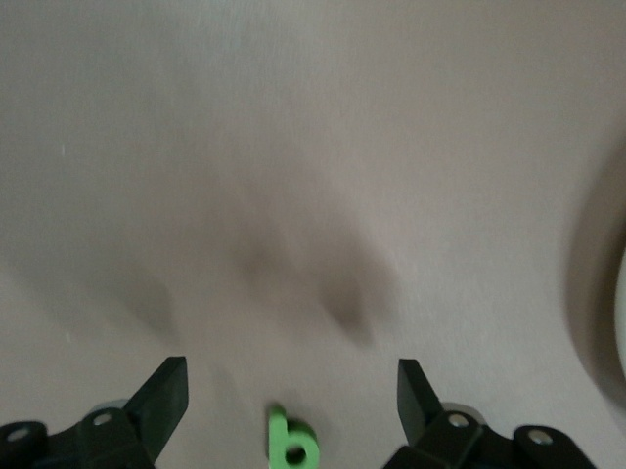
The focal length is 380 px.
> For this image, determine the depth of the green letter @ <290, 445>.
About 17.8 cm.
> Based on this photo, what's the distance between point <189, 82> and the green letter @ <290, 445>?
About 16.9 cm.
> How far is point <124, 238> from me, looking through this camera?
About 16.6 cm.
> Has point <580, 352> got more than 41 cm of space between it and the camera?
No.
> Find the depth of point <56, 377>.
About 17.6 cm.
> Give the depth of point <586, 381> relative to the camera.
About 18.5 cm.
